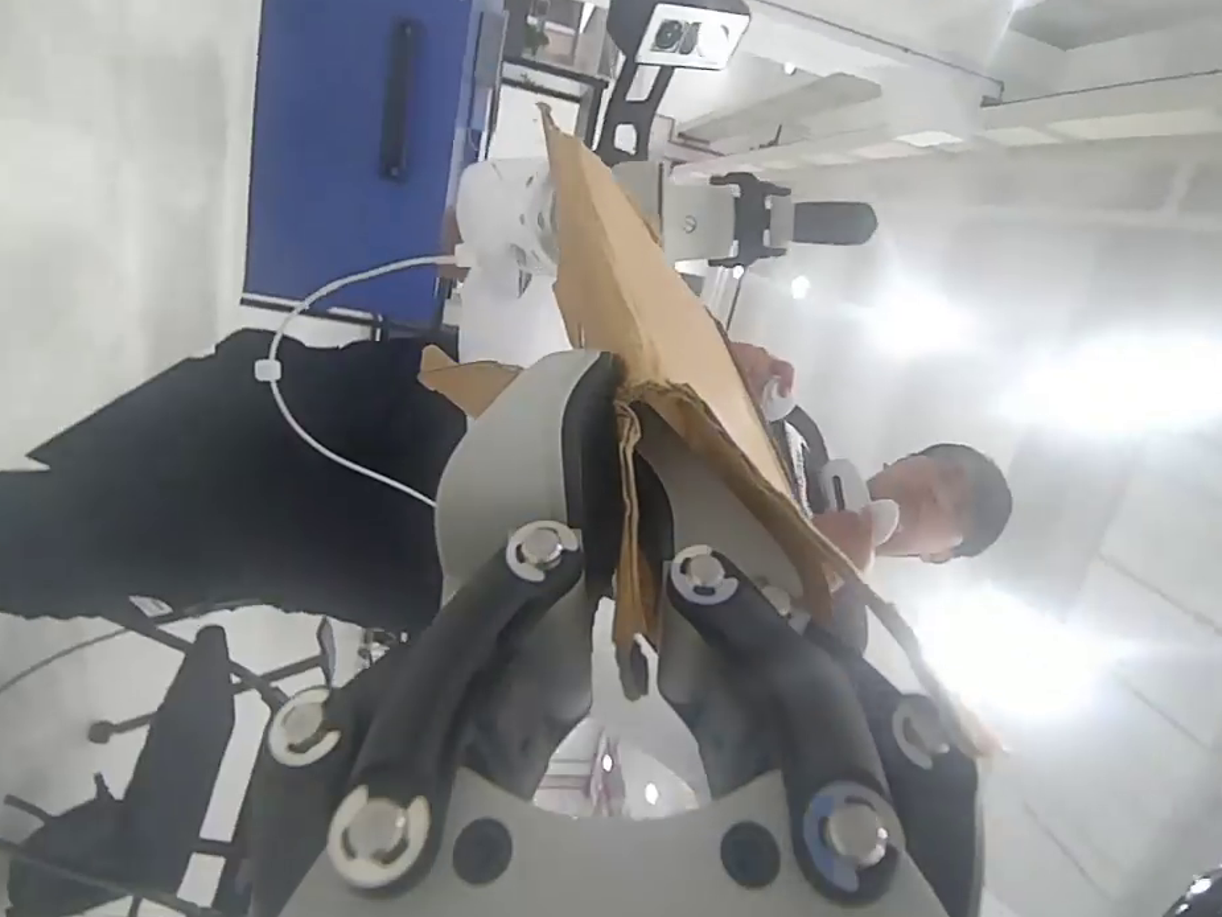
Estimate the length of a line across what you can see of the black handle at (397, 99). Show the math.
Actual span ≈ 13.5 cm
Edge pixels: (389, 178), (407, 19)
Span in pixels = √((407 - 389)² + (178 - 19)²) = 160 px
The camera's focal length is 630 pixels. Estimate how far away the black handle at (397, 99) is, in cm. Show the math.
Depth = focal length · actual span / span in pixels = 630 · 13.5 / 160 = 53.2 cm
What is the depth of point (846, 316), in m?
6.907
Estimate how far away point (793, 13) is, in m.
5.472
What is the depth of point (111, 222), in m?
0.325
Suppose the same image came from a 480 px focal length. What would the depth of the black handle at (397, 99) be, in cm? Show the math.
Depth = focal length · actual span / span in pixels = 480 · 13.5 / 160 = 40.5 cm
